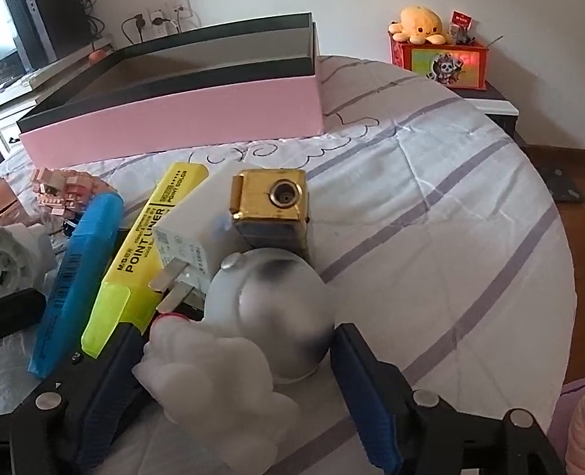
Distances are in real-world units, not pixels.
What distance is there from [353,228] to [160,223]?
96 millimetres

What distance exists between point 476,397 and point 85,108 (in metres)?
0.317

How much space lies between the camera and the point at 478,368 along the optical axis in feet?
0.373

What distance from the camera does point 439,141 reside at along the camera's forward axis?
227 mm

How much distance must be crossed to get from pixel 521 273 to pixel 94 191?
22.8cm

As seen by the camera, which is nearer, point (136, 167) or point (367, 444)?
point (367, 444)

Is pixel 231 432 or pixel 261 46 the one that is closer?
pixel 231 432

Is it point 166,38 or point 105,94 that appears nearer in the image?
point 105,94

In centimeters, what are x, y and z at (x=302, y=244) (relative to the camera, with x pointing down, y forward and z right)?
(0.2, 11.3, 0.3)

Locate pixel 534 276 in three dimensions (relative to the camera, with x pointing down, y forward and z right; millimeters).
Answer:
(17, 139, 114)

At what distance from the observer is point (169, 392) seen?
0.243 feet

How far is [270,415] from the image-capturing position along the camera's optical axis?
85 mm

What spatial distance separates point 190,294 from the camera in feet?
0.418

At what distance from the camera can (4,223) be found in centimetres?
19.3

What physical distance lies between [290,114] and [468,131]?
0.133 metres

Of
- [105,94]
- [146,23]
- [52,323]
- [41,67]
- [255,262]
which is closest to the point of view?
[255,262]

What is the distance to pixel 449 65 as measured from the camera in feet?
3.344

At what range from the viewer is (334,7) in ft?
3.627

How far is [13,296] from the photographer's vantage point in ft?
0.415

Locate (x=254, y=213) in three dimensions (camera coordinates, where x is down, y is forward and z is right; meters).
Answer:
(-0.006, 0.096, -0.010)

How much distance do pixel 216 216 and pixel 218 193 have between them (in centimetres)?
1.3

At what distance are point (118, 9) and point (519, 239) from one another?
1.525 metres

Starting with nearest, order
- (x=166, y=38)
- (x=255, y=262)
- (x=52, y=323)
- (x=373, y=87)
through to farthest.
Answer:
1. (x=255, y=262)
2. (x=52, y=323)
3. (x=373, y=87)
4. (x=166, y=38)
